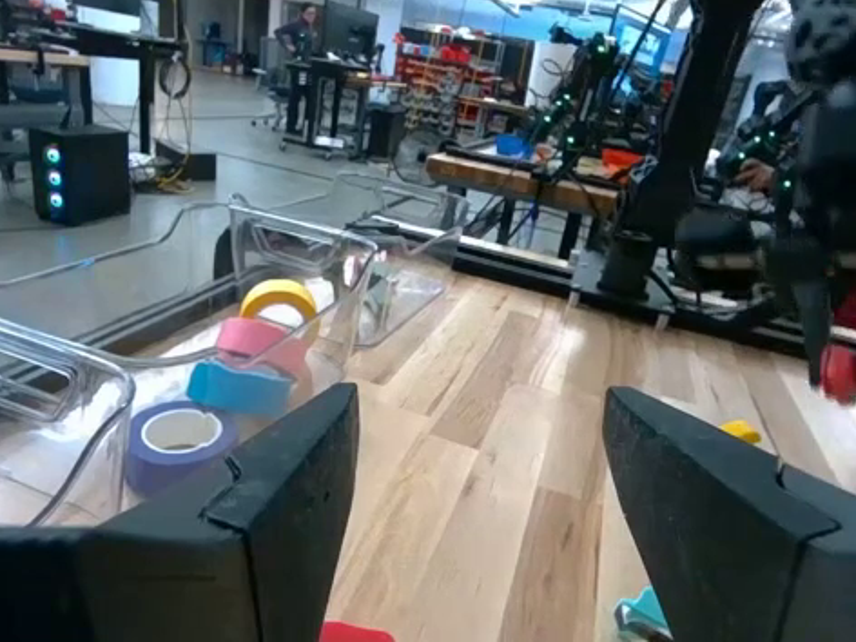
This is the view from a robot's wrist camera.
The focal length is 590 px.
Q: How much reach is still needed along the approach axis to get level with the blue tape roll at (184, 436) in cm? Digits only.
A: 19.3
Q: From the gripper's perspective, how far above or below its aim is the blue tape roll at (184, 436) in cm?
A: down 12.0
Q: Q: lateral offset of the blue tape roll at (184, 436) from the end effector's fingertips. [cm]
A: left 15.2
